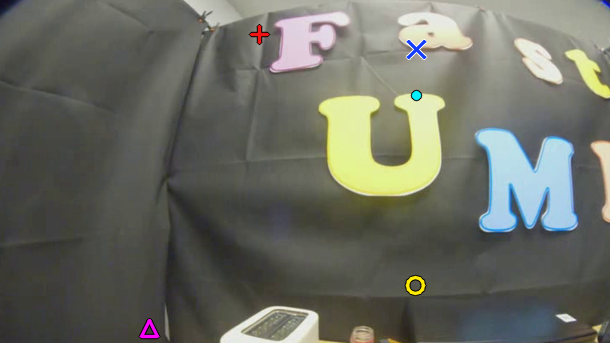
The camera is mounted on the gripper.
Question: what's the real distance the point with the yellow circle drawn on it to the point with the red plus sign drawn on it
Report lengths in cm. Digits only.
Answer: 118.1

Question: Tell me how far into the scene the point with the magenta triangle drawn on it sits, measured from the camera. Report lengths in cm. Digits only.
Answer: 57.1

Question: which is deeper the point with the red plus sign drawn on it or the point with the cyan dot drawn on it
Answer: point with the red plus sign drawn on it

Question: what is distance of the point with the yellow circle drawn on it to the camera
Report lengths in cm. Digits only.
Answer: 61.0

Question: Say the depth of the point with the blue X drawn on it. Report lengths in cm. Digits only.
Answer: 81.1

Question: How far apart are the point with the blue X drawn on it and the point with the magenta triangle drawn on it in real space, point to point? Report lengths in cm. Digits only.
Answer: 131.8

